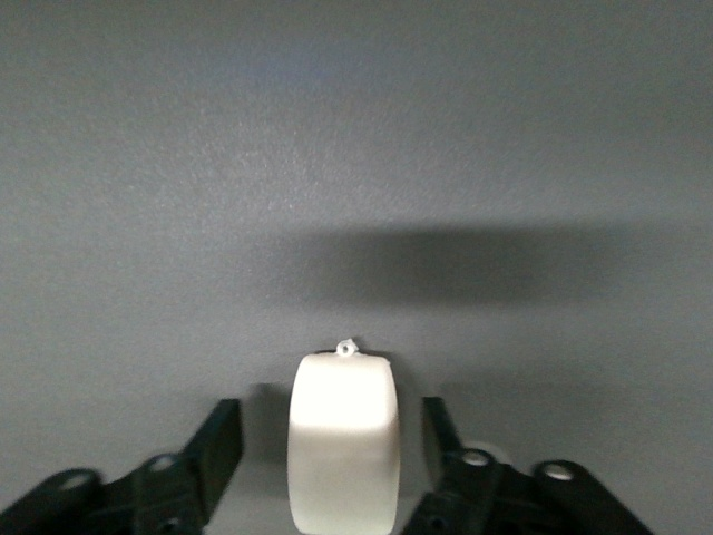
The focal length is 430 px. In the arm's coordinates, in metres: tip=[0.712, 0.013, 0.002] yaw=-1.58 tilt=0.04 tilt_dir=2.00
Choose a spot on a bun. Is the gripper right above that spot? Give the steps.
Bun: at (344, 435)
Where the gripper would land: (332, 435)
Error right in the picture ~ 0.007 m
Error up in the picture ~ 0.015 m
Picture right, in the arm's axes = (cos(yaw), sin(yaw)) = (cos(-1.58), sin(-1.58)) = (-0.009, -1.000)
Picture up, in the arm's axes = (-sin(yaw), cos(yaw)) = (1.000, -0.009)
Move = error right * picture right + error up * picture up = 0.007 * (-0.009, -1.000) + 0.015 * (1.000, -0.009) = (0.015, -0.007) m
New position = tip + move = (0.712, 0.013) + (0.015, -0.007) = (0.727, 0.006) m
Length of the move = sqrt(0.015**2 + (-0.007)**2) = 0.017 m
Lined up (within 0.02 m)? 0.017 < 0.02, so yes
